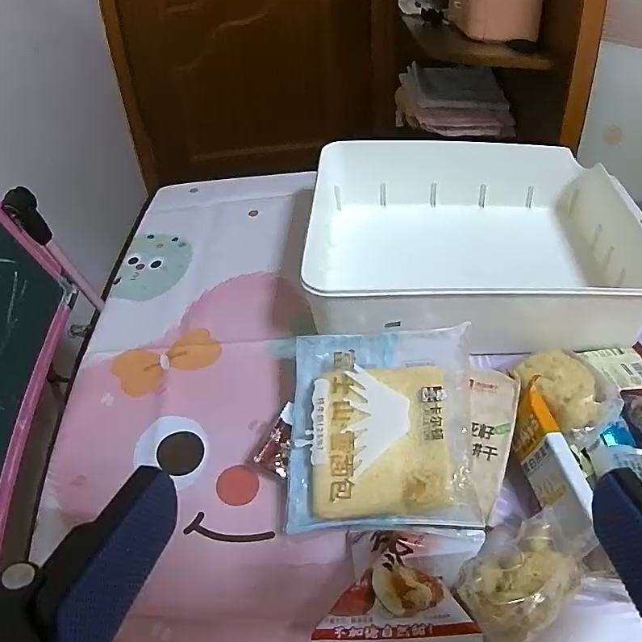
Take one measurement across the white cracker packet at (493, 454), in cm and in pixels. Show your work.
Real size ≈ 10.0 cm
Opposite edges: (492, 370), (495, 508)
Apparent size = √((495 - 492)² + (508 - 370)²) = 138 px
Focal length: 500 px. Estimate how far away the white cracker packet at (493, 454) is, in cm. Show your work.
Depth = focal length · real size / apparent size = 500 · 10.0 / 138 = 36.2 cm
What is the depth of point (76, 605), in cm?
6.2
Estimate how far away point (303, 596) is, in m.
0.30
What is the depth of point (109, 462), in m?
0.36
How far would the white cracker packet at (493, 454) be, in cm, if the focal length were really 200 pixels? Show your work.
Depth = focal length · real size / apparent size = 200 · 10.0 / 138 = 14.5 cm
